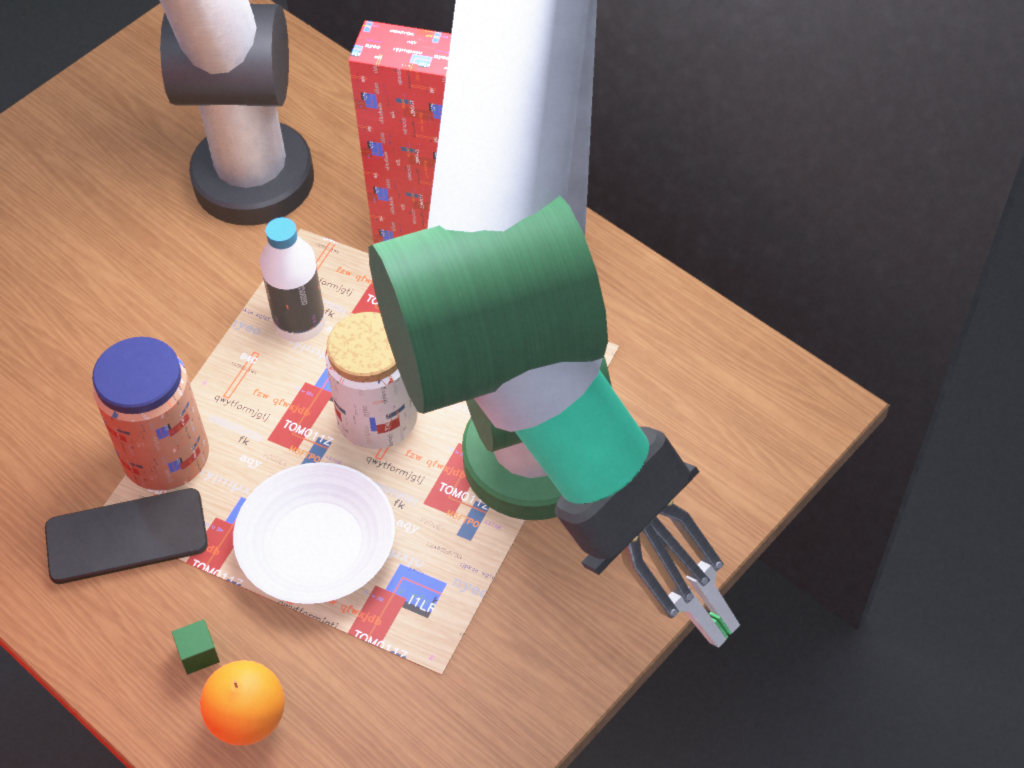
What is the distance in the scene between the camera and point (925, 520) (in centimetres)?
235.7

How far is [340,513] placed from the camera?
5.245ft

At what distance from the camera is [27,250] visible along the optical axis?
1804 mm

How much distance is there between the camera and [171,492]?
1611mm

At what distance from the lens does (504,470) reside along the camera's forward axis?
158.7cm

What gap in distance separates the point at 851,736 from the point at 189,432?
41.60 inches

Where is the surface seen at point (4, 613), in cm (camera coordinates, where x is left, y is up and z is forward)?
(48.1, -21.8, 155.1)

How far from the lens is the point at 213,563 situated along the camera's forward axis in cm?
157.4

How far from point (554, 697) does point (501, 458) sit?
237mm

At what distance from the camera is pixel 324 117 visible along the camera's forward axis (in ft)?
6.269

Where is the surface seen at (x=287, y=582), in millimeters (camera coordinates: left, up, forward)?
(213, -188, 1551)

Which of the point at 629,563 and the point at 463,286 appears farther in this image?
the point at 629,563

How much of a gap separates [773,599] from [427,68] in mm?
1056

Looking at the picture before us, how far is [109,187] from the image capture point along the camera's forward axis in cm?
185.5

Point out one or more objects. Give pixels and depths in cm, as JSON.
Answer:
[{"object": "block", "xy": [195, 646], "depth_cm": 149.3}, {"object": "bottle", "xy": [291, 283], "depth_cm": 164.2}]

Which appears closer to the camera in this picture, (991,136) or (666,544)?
(666,544)

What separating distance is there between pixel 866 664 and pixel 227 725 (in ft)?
3.583

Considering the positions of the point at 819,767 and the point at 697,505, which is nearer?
the point at 697,505
